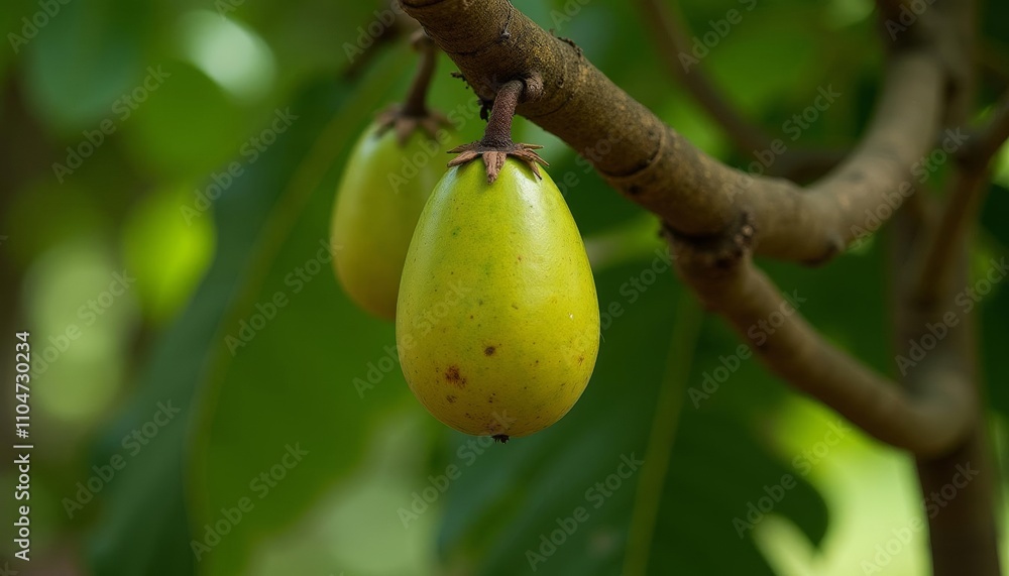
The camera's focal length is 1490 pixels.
The Euclidean distance from the brown sepal seen at (497,156) to the fruit stem seen at (421,77) measures 110 mm.
In the real world, the longest dimension of the fruit stem seen at (421,77) is about 30 mm.
The breadth of the green fruit seen at (496,304) is about 58 mm.
